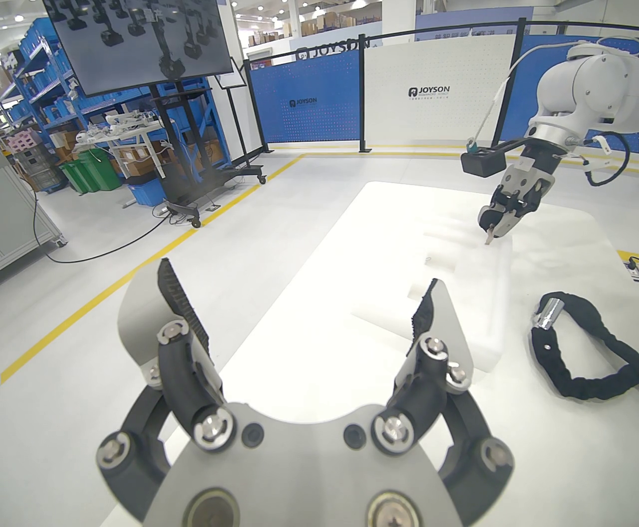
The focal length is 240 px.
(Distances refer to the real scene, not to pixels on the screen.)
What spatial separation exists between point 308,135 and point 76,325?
3216mm

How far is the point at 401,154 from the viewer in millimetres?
2797

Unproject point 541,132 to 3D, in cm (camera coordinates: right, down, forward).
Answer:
(35.2, -20.1, 32.5)

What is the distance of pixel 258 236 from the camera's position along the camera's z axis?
176.6 cm

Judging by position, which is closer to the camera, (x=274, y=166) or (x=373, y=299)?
(x=373, y=299)

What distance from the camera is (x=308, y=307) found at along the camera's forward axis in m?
0.407

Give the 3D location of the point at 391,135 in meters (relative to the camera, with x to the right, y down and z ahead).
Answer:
(1.040, -1.602, 2.844)

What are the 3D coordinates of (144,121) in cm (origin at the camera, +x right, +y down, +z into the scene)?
(-142.6, -130.6, 202.7)

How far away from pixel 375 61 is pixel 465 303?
3.101 m

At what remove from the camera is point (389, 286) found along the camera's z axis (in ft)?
1.252

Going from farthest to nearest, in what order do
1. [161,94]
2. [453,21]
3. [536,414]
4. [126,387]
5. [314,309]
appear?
1. [453,21]
2. [161,94]
3. [126,387]
4. [314,309]
5. [536,414]

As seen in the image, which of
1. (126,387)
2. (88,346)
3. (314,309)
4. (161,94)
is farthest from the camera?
(161,94)

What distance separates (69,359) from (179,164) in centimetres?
171.2

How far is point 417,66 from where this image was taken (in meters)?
2.293

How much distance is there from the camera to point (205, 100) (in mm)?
2569

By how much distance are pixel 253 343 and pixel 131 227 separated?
2.430 meters

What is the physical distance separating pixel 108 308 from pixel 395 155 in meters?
3.060

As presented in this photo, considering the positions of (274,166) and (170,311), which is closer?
(170,311)

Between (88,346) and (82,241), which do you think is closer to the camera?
(88,346)

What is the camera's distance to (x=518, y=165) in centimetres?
36.7

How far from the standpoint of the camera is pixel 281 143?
366.9 cm

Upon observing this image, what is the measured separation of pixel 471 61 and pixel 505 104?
52.1cm

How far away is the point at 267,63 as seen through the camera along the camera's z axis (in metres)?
2.953
